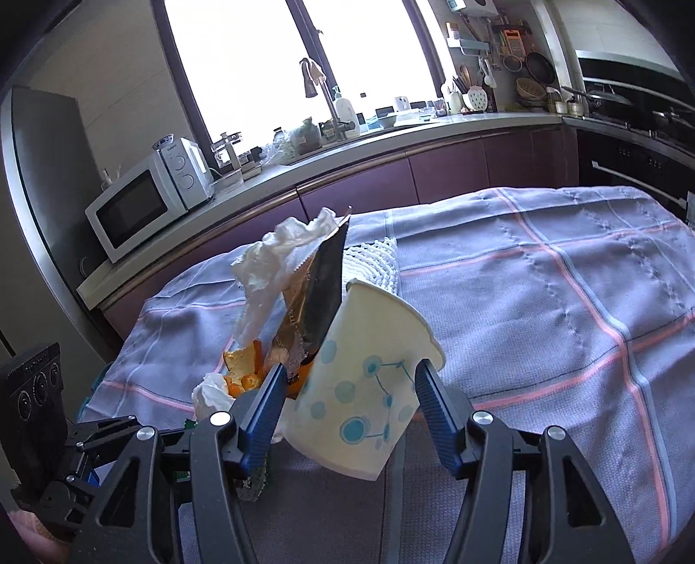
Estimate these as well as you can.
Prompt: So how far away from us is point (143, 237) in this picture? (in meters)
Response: It's roughly 0.722 m from the lens.

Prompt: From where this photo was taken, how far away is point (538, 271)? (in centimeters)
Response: Approximately 19.8 cm.

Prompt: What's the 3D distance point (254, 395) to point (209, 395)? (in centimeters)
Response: They're about 7.1 cm apart.

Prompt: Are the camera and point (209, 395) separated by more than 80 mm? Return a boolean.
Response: True

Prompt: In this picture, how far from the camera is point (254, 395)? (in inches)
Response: Maybe 3.7 in.

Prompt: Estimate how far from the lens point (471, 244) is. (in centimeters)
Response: Looks like 26.6 cm.

